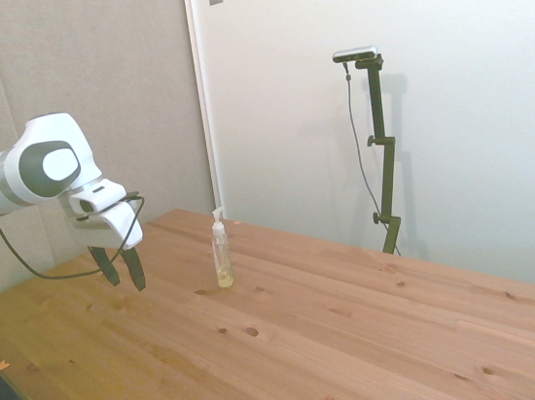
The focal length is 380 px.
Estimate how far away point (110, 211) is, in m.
0.639
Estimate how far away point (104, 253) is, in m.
0.758
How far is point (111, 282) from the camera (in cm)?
76.3
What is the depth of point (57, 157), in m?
0.598
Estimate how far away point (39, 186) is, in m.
0.567
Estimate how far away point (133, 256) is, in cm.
69.4
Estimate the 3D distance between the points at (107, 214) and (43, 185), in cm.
11.0
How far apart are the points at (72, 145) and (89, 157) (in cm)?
4.0
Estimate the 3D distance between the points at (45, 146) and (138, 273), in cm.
27.9
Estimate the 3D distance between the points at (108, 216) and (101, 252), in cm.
15.9
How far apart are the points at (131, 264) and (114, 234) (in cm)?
7.2
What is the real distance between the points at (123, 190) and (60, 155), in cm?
11.6
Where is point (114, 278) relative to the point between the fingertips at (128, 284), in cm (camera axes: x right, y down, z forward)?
-3.5, -0.7, 2.2
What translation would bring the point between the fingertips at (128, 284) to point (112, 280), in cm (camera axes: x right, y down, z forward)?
-3.8, -0.4, 1.9
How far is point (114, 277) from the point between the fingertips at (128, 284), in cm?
4.3
